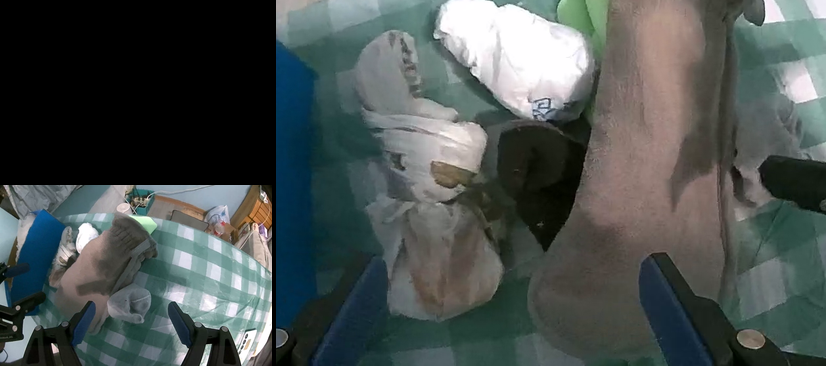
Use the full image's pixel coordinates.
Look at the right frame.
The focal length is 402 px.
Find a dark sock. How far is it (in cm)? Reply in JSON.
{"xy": [539, 167], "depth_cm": 18.0}
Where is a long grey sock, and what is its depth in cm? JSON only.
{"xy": [652, 127], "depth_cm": 15.4}
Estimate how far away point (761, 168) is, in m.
0.14
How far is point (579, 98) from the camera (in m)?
0.19
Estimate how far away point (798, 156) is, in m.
0.16
